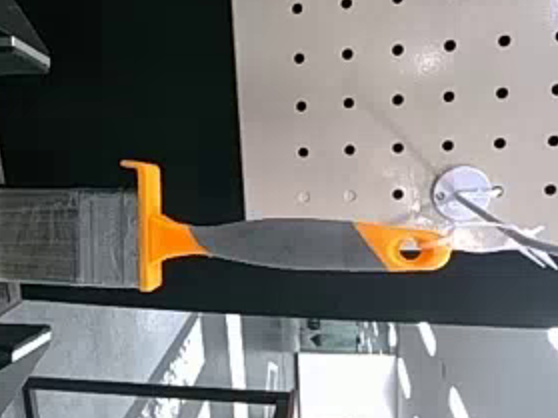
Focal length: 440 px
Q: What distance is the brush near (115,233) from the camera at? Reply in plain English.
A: From the look of it, the brush near (115,233) is 8.3 inches from the camera.
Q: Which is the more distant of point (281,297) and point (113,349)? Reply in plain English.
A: Of the two, point (281,297) and point (113,349), the farther is point (113,349).
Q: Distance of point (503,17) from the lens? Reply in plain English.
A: Point (503,17) sits 10.6 inches from the camera.
